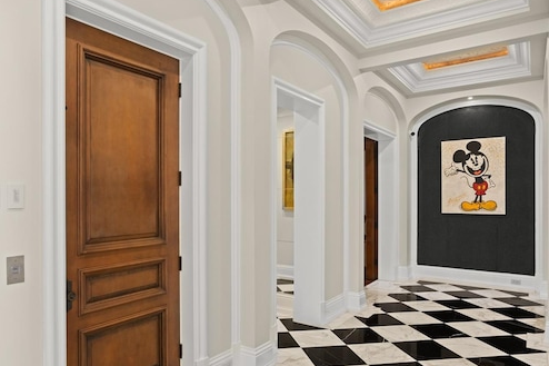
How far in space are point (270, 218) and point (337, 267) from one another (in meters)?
1.64

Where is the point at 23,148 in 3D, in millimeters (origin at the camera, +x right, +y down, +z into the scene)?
(-1130, -155, 1733)

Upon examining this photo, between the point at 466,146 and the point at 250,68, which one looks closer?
the point at 250,68

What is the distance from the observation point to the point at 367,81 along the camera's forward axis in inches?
206

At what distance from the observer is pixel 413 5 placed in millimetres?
4255

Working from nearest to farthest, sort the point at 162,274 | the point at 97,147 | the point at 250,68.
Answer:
the point at 97,147, the point at 162,274, the point at 250,68

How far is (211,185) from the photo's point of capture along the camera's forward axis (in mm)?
2767

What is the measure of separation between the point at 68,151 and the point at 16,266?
0.61m

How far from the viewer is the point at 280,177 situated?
7.26 m

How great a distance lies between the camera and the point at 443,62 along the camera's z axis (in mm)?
6111

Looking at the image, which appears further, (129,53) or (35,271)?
(129,53)

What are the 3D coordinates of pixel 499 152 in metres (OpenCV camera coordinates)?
(3.44, -0.45, 6.42)

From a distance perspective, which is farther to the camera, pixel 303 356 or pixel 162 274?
pixel 303 356

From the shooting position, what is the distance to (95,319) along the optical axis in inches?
82.6

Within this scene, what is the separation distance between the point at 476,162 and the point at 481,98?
100cm

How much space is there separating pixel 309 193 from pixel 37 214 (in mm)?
2935

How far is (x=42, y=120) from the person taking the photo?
1802 millimetres

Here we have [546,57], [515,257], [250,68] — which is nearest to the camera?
[250,68]

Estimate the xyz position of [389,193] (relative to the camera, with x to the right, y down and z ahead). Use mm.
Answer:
(1855, 172, 6632)

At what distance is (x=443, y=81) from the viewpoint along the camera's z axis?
250 inches

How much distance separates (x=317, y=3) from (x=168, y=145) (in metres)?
2.01

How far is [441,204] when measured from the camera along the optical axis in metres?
6.81

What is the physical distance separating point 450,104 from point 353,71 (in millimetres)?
2774
